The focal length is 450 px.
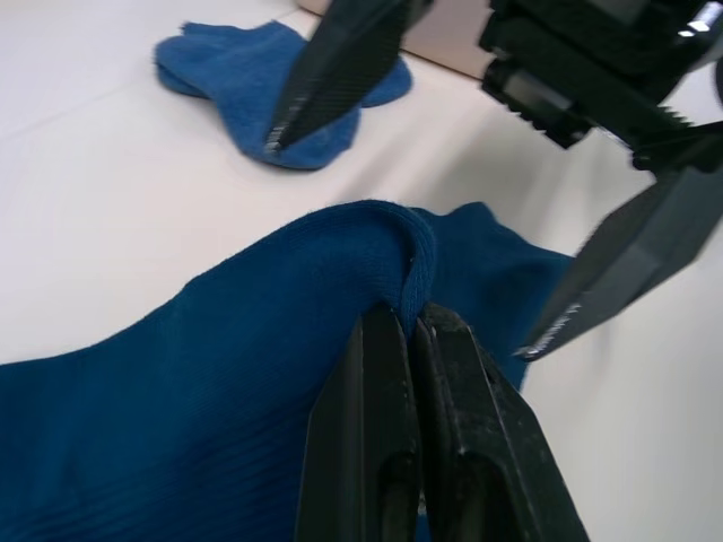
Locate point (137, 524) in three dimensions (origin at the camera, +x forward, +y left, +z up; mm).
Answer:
(98, 50, -57)

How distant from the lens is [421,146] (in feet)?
0.930

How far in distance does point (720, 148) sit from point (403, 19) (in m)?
0.083

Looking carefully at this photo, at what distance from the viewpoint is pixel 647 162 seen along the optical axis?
117 mm

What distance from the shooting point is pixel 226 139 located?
269 mm

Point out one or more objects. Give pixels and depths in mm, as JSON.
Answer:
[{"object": "sock", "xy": [216, 374], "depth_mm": 105}]

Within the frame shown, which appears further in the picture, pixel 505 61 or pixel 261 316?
pixel 505 61

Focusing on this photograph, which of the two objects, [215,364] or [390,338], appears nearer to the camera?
[390,338]

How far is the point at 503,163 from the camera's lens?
0.279 metres

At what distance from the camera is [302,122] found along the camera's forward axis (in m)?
0.108

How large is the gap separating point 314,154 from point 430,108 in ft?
0.352

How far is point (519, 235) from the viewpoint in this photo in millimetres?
238

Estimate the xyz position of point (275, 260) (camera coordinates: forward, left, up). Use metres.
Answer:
(0.105, 0.020, 0.002)

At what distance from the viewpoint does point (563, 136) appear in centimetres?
13.8

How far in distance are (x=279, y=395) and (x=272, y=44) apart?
262 millimetres

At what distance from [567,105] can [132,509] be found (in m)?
0.155

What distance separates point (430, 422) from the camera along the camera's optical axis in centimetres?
6.3

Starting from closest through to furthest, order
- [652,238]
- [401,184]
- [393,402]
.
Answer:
[393,402]
[652,238]
[401,184]
